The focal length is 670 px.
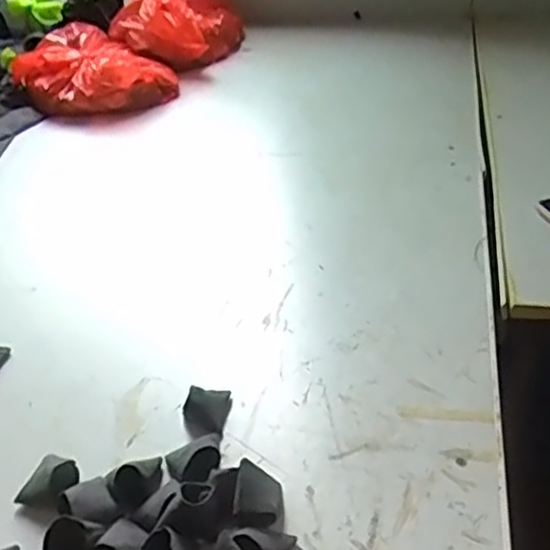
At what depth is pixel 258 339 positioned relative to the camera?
628 millimetres

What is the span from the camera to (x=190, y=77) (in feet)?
3.856

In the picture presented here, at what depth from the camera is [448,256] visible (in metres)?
0.686

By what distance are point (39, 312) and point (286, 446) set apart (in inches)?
12.43

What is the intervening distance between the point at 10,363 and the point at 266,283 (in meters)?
0.250

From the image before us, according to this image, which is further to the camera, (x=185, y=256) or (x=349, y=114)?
(x=349, y=114)

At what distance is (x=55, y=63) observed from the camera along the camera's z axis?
1.093 m

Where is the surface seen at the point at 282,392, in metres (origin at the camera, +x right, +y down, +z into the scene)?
(0.007, 0.100, 0.575)

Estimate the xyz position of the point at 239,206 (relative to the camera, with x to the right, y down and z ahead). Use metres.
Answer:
(-0.042, -0.082, 0.806)

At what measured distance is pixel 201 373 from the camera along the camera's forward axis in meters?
0.603

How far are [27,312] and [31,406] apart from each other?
0.447 ft

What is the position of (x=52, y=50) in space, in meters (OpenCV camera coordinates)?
(-0.359, -0.363, 1.111)

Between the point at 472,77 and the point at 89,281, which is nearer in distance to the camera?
the point at 89,281

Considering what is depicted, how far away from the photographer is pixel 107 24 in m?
1.246

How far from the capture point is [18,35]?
4.060ft

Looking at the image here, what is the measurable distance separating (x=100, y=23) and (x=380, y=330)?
0.913 meters

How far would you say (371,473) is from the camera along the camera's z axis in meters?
0.499

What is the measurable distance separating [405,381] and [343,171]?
1.131 feet

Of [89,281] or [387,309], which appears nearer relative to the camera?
[387,309]

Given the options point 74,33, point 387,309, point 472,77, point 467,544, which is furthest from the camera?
point 74,33

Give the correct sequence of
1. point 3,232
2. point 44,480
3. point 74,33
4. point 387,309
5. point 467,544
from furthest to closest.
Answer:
point 74,33 → point 3,232 → point 387,309 → point 44,480 → point 467,544

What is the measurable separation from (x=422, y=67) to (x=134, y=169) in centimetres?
46.3

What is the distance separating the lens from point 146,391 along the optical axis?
1.974 feet
